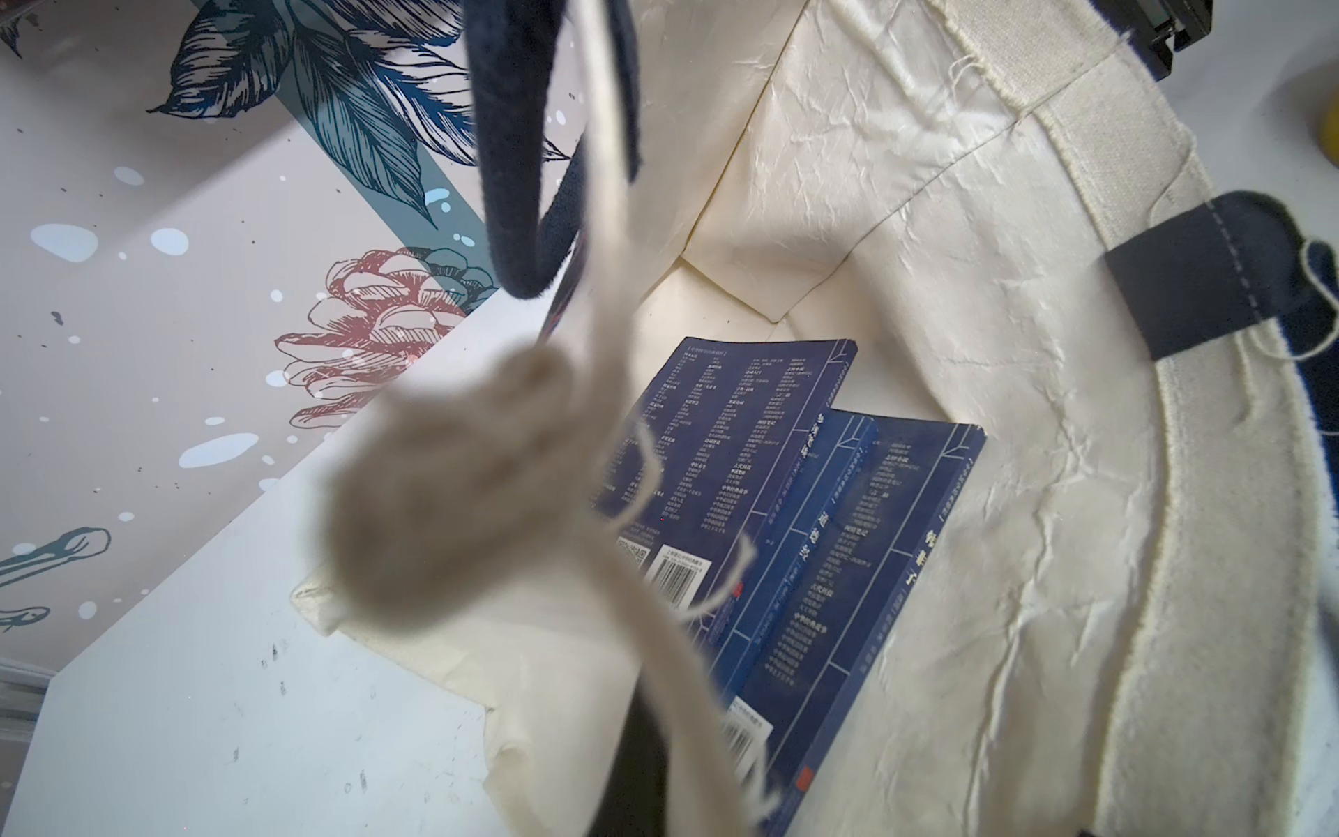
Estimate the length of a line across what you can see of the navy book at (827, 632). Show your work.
Real size: about 15.1 cm
Edges: (766, 754), (935, 422)
Apparent size = sqrt((935 - 766)^2 + (754 - 422)^2) = 373 px
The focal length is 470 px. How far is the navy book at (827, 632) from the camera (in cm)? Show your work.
Depth = focal length * real size / apparent size = 470 * 15.1 / 373 = 19.0 cm
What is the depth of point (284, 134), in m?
0.45
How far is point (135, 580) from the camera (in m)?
0.49
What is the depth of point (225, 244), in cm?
44.8
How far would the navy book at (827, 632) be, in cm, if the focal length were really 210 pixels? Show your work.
Depth = focal length * real size / apparent size = 210 * 15.1 / 373 = 8.5 cm
